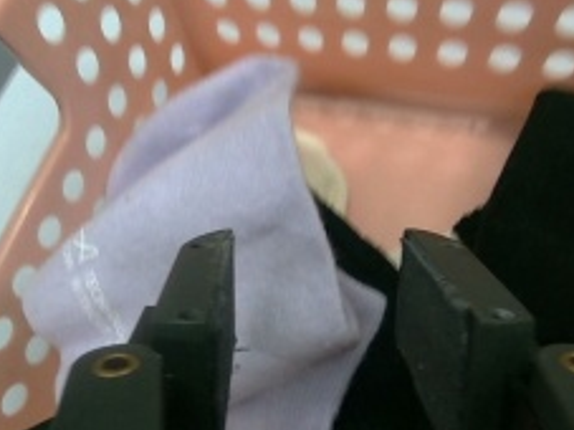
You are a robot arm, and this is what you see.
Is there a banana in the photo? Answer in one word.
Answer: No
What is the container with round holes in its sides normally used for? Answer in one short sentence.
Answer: It is normally used for holding or carrying things such as laundry.
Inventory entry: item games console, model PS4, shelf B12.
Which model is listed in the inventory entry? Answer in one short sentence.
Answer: The model listed is PS4.
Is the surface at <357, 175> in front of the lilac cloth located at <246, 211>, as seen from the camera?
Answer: no
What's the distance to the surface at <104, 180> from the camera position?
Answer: 166 millimeters
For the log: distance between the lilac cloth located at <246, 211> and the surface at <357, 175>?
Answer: 76 millimeters
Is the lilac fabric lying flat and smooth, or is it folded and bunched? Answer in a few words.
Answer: Folded and bunched
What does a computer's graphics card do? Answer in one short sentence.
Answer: It processes and produces the images shown on the screen.
